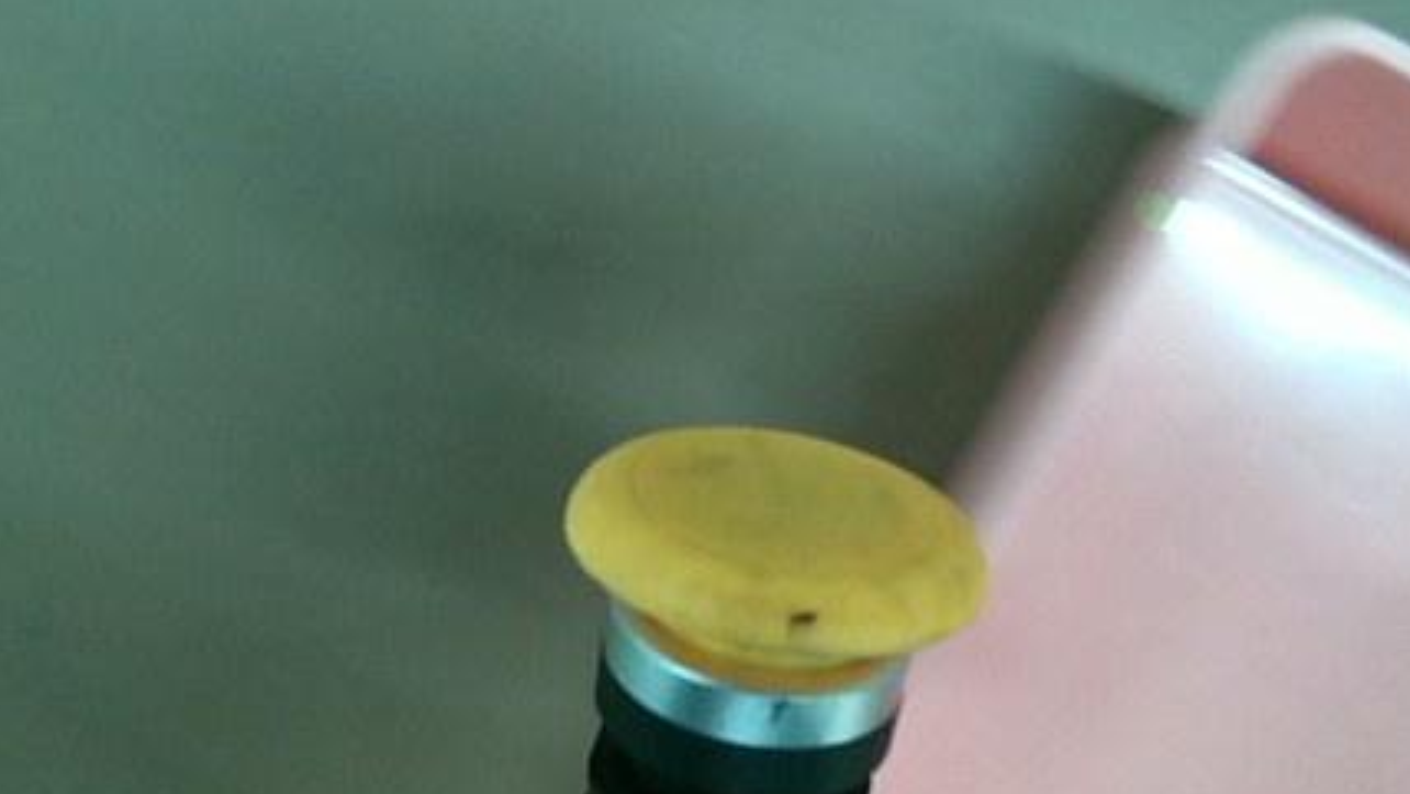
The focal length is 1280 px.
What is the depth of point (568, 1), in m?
0.290
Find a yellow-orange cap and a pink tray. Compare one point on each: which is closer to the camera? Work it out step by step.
Yellow-orange cap: at (798, 558), depth ≈ 12.5 cm
Pink tray: at (1362, 765), depth ≈ 31.8 cm
Depths: 12.5 < 31.8
Closer to the camera: yellow-orange cap
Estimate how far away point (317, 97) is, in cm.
30.1
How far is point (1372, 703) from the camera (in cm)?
31.4
